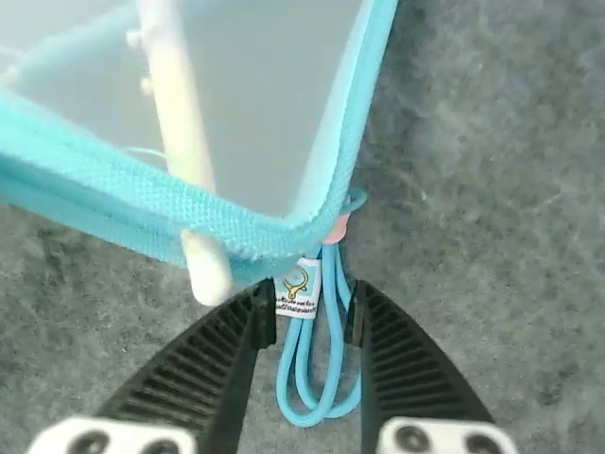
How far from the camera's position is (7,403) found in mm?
212

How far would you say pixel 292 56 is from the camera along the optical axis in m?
0.204

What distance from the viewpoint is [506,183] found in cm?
21.7

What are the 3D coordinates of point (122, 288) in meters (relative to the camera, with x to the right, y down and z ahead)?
(-0.093, 0.030, 0.211)

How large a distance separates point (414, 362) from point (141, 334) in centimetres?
15.9

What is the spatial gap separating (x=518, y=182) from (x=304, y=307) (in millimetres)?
125

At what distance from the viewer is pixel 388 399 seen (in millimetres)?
88

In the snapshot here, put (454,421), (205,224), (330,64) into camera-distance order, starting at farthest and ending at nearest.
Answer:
(330,64) > (205,224) > (454,421)

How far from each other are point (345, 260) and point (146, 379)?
13.5 centimetres

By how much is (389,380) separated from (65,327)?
18.3 cm

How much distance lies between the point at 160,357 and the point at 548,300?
19.5 centimetres

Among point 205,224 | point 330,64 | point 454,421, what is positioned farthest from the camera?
point 330,64

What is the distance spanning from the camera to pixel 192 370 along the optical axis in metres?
0.094

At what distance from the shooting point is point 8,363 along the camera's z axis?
0.212m

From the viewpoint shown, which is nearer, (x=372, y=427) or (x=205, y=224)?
(x=372, y=427)

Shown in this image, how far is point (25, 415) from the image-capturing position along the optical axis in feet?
0.698

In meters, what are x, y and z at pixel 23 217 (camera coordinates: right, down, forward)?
(-0.141, -0.005, 0.209)

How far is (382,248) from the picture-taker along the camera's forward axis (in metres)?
0.214

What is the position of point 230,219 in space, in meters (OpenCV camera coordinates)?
(-0.021, -0.002, 0.113)

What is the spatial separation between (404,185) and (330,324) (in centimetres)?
7.9

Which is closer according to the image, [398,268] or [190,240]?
[190,240]

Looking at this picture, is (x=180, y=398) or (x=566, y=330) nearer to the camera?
(x=180, y=398)

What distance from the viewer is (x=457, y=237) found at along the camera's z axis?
215 millimetres
